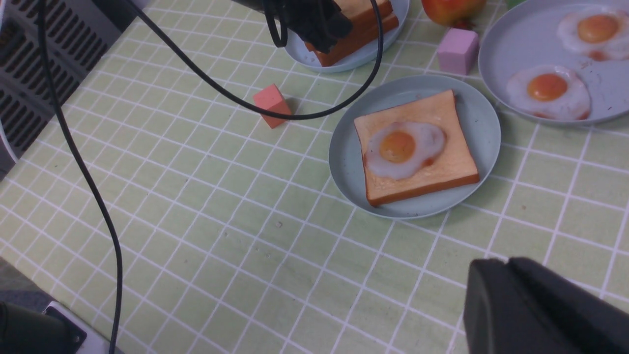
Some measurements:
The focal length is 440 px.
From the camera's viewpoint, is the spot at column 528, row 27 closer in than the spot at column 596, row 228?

No

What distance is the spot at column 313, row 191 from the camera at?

0.520 m

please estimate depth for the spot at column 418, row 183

0.456 m

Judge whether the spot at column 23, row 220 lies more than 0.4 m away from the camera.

Yes

